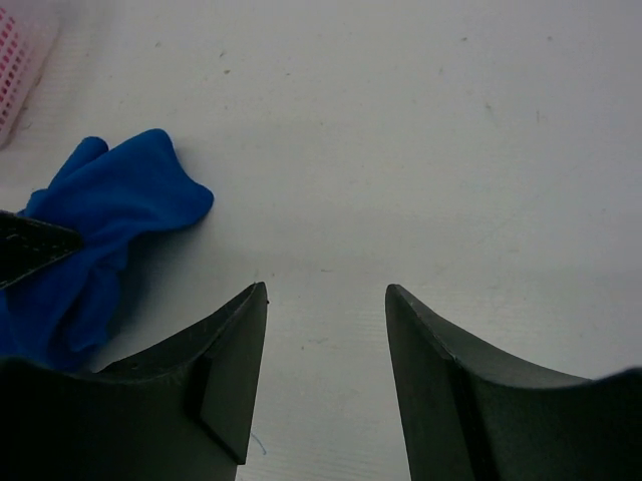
1. Is the blue towel at (127, 190) on the gripper's right or left side?
left
2. I need the approach-axis distance from the fingertips to the blue towel at (127, 190). Give it in millimetres.
about 161 mm
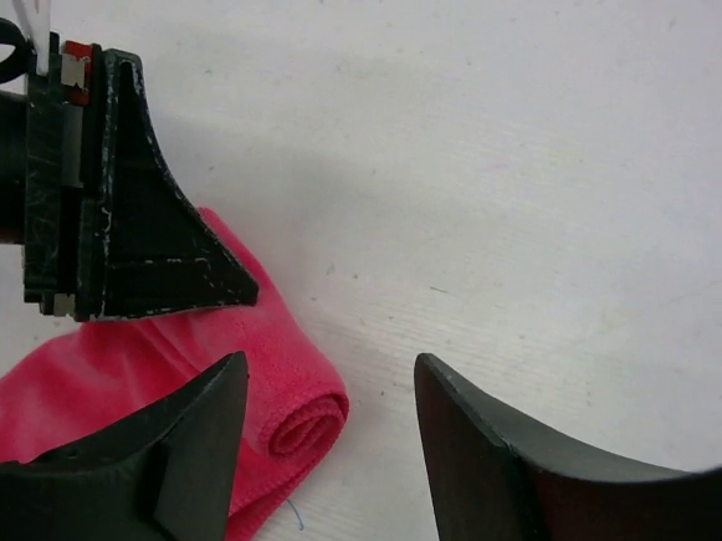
3. Is the part-rolled pink-red cloth towel at (88, 378) on the gripper's right or left side?
left
4. I need the approach-axis distance from the fingertips to the part-rolled pink-red cloth towel at (88, 378). Give it in millimetres.
about 57 mm
